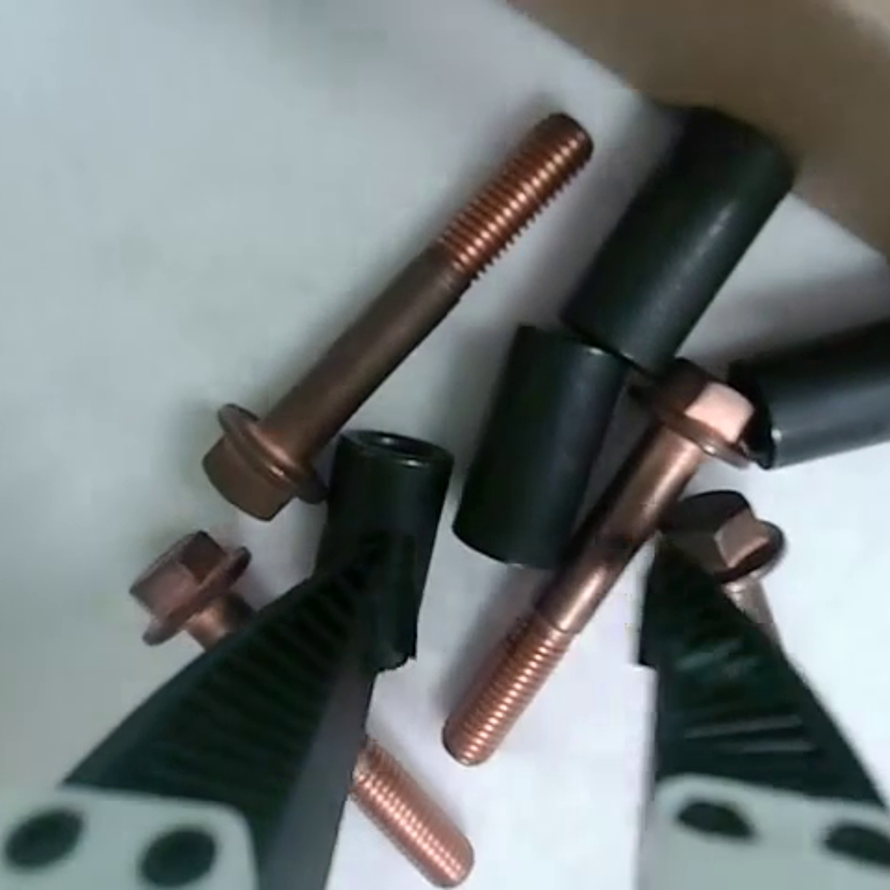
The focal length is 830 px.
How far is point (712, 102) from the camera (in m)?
0.112
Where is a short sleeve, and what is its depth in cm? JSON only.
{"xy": [384, 490], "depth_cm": 12.3}
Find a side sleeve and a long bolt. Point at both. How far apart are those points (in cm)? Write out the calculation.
Side sleeve: pixel (872, 381), depth ~ 11.3 cm
Long bolt: pixel (410, 297), depth ~ 12.3 cm
Offset in the image plane ~ 6.4 cm
Depth offset = 12.3 - 11.3 = 1.0 cm
Straight-line distance = sqrt(offset in the image plane**2 + depth offset**2) = sqrt(6.4**2 + 1.0**2) = 6.5 cm
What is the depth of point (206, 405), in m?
0.130
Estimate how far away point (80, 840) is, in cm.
7.3
